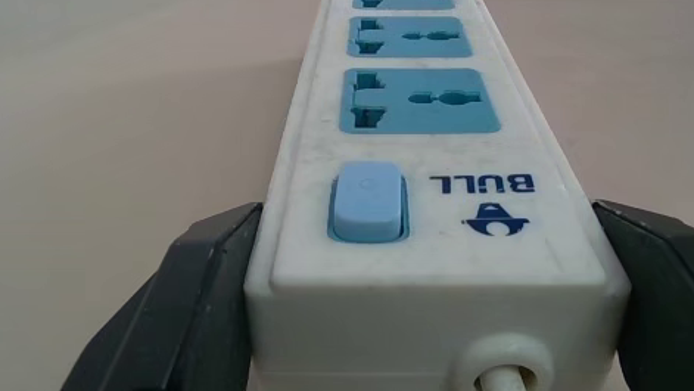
**how far apart the power strip located at (432, 251) and the blue switch located at (366, 211)**
approximately 1.2 cm

**How wide should I open the fingers to get around the blue switch?**
approximately 1.1 cm

